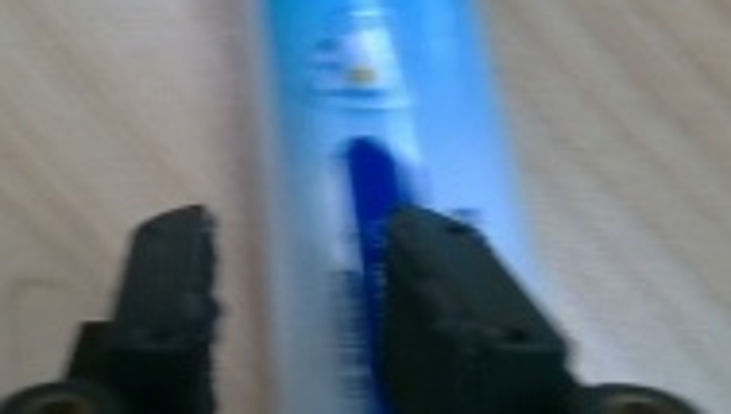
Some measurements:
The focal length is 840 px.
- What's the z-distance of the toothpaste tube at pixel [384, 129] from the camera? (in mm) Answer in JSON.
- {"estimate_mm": 124}
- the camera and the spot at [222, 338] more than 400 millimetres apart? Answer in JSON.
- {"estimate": false}
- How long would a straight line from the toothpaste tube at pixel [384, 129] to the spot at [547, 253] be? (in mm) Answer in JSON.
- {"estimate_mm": 44}
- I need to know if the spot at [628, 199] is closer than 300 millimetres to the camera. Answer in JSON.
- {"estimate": true}
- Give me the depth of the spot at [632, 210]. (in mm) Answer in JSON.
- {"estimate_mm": 156}
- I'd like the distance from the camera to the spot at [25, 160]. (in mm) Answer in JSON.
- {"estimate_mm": 150}
